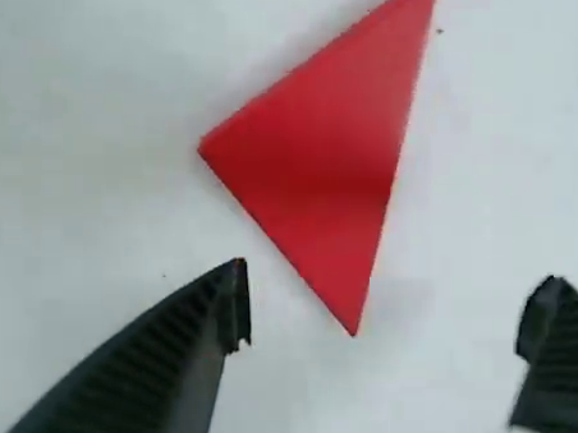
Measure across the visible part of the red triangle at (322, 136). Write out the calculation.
Actual span ≈ 4.2 cm
Edges: (231, 115), (399, 155)
Span in pixels = √((399 - 231)² + (155 - 115)²) = 173 px
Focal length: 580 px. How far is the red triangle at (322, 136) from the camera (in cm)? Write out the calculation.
Distance from the camera = focal length × actual span / span in pixels = 580 × 4.2 / 173 = 14.1 cm
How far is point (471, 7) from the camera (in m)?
0.133
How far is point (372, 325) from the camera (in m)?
0.167
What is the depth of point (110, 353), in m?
0.096
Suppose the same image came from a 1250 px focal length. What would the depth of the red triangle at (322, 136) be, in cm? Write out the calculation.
Distance from the camera = focal length × actual span / span in pixels = 1250 × 4.2 / 173 = 30.3 cm
